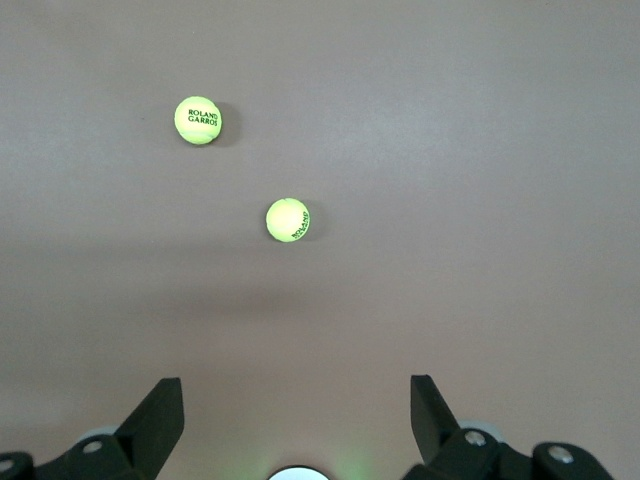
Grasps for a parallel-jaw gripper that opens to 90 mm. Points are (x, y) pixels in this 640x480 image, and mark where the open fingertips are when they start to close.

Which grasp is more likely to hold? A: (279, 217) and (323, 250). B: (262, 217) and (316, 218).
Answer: B

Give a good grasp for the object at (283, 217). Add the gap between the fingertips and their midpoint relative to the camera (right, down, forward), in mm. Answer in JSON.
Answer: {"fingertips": [[268, 200], [309, 237]], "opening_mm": 86, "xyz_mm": [-52, -35, 608]}

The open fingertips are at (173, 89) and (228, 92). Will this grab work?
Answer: No

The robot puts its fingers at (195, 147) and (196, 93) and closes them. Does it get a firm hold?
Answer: Yes

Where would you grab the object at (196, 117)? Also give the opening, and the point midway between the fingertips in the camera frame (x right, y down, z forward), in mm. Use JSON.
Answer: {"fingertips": [[190, 148], [211, 93]], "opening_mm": 88, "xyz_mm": [-183, -180, 578]}

